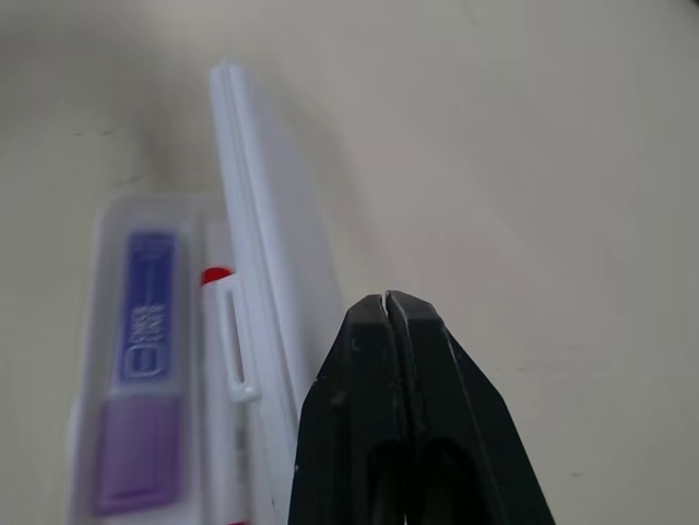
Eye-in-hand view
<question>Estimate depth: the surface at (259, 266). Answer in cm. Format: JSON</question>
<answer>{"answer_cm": 10.6}</answer>
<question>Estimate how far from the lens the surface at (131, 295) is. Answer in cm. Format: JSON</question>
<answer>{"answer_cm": 18.9}</answer>
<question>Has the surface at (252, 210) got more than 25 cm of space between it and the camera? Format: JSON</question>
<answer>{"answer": false}</answer>
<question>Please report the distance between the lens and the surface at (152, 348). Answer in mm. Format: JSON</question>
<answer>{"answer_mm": 178}</answer>
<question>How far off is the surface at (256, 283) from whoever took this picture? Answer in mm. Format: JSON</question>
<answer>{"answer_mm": 105}</answer>
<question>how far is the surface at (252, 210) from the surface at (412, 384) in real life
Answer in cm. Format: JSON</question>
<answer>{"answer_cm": 7.0}</answer>
